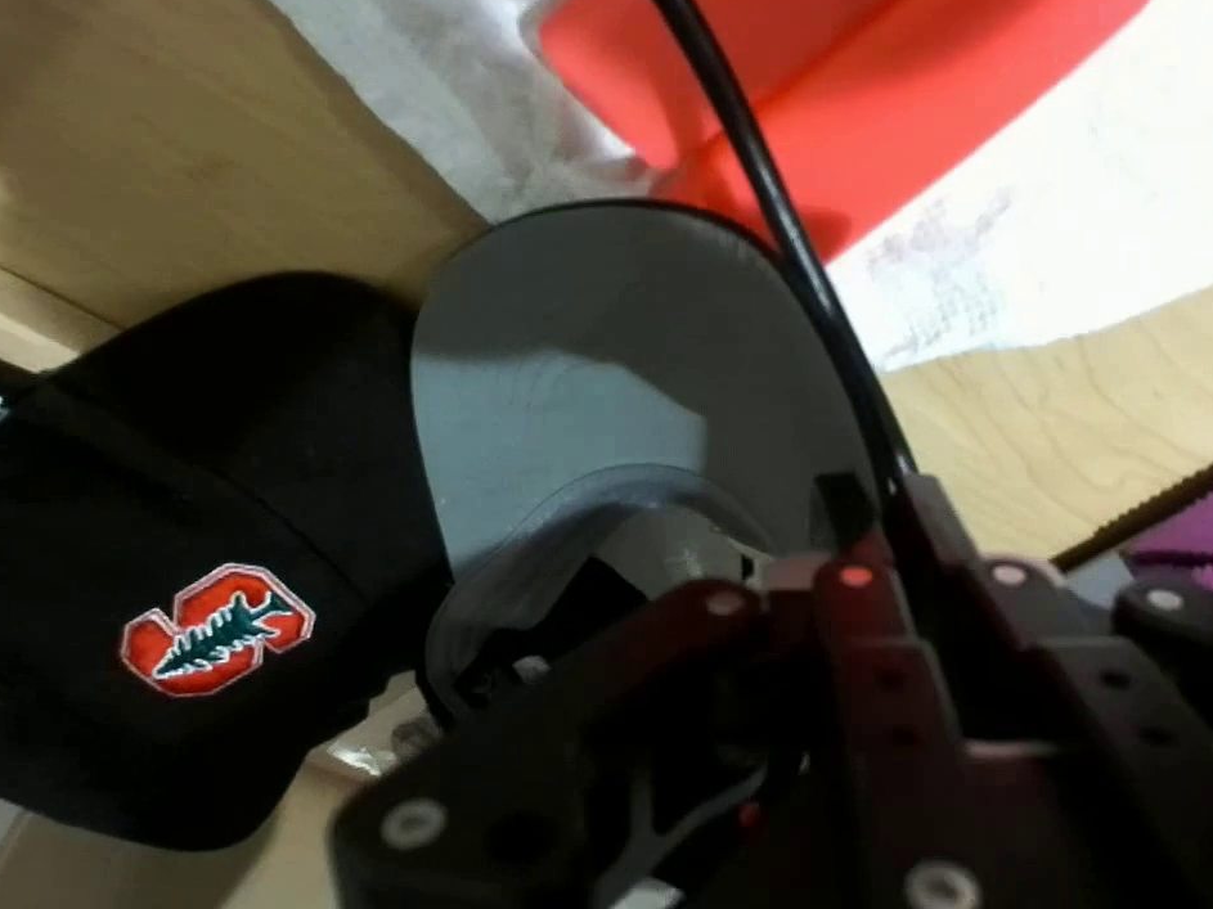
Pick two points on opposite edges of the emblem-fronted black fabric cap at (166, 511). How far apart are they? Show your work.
Actual size ≈ 16.7 cm
Endpoints: (166, 313), (166, 846)
Apparent size = 846 − 313 = 533 px
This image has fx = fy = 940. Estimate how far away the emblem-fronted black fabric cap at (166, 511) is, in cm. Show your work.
Distance from the camera = focal length × actual size / apparent size = 940 × 16.7 / 533 = 29.5 cm
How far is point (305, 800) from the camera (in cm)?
47.6
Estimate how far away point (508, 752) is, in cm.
9.3
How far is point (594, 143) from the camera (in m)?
0.228
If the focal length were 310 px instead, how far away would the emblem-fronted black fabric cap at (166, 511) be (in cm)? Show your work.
Distance from the camera = focal length × actual size / apparent size = 310 × 16.7 / 533 = 9.7 cm
